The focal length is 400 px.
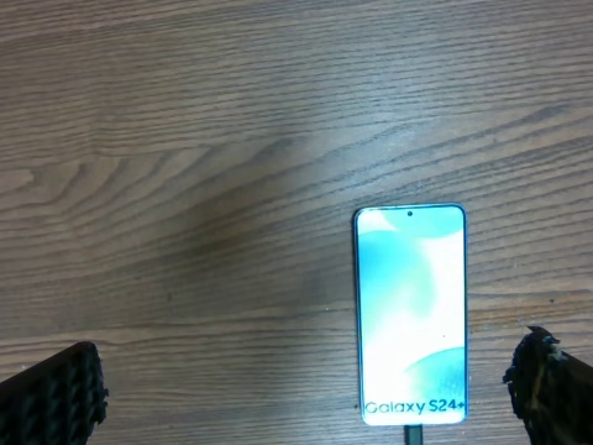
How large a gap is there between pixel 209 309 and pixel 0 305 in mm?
158

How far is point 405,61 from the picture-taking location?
26.8 centimetres

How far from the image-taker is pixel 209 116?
0.277 meters

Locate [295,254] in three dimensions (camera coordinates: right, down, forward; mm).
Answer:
(0, 22, 285)

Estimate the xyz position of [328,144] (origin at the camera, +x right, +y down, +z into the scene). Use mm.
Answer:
(22, -54, 276)

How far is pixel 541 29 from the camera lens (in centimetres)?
26.3

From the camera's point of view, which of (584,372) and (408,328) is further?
(408,328)

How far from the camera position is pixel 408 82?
0.270 meters

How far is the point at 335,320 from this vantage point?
11.37 inches

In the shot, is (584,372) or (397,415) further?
(397,415)

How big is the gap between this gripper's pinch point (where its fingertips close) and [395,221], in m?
0.191

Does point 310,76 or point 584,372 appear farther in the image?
point 310,76

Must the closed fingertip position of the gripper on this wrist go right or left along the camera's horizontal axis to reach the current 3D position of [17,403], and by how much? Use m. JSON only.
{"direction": "left", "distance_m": 0.046}

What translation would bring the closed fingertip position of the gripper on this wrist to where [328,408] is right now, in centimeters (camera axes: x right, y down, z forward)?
(2.4, 10.4, 20.1)

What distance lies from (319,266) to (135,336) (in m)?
0.146

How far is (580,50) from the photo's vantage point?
263 mm

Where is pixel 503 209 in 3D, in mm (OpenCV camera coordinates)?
(143, -9, 276)

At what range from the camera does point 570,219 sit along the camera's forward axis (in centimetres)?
27.6

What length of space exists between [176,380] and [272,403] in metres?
0.074

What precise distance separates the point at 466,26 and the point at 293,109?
12.7 cm

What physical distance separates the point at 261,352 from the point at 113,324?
11.1 centimetres

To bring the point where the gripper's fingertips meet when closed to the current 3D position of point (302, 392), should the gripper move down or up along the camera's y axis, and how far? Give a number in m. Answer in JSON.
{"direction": "down", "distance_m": 0.091}

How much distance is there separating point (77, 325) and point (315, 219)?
0.634 feet

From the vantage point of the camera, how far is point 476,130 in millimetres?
271

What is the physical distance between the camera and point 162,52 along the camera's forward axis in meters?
0.273
